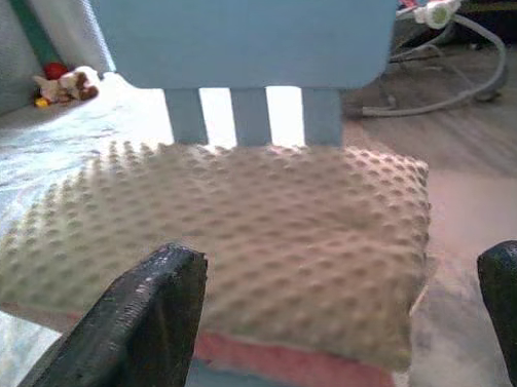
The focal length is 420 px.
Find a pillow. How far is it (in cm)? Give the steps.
Position in the image: (311, 233)
Edge pixels: (24, 216), (424, 265)
Apparent size = sqrt((424 - 24)^2 + (265 - 216)^2) = 403 px
Physical size ≈ 38.9 cm
Distance from the camera = focal length * physical size / apparent size = 420 * 38.9 / 403 = 40.5 cm
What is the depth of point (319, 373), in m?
0.34
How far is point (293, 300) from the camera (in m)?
0.32
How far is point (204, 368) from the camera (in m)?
0.39
